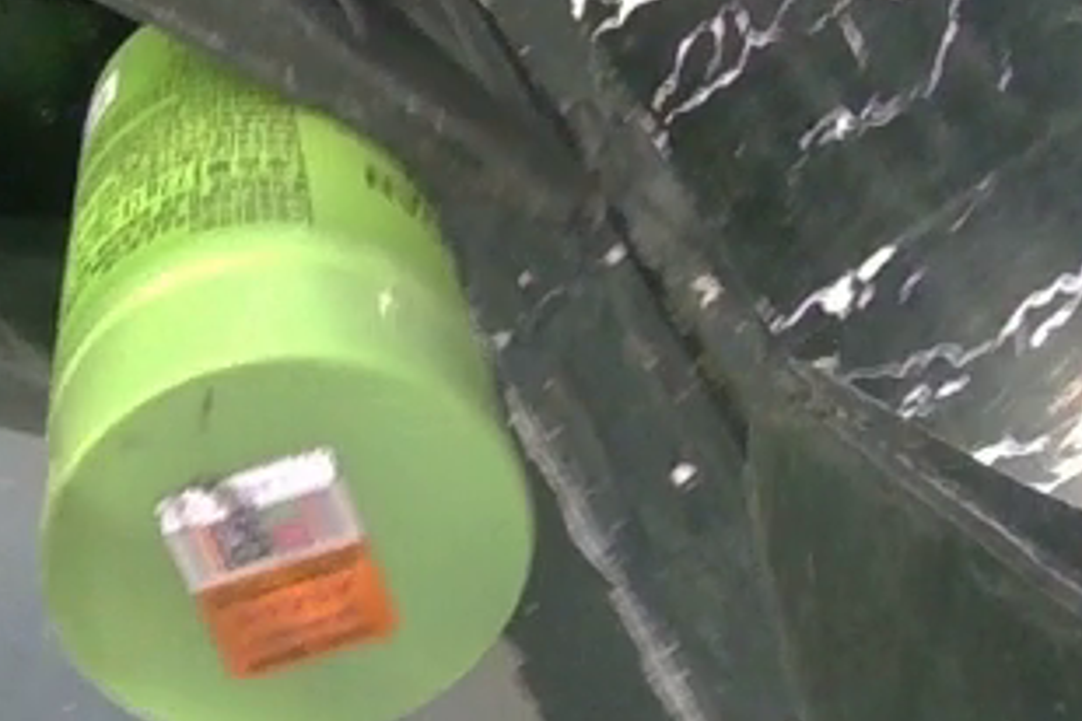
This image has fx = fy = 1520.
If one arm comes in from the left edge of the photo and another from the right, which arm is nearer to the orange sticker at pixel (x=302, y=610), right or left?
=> left
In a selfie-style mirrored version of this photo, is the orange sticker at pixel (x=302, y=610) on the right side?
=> yes
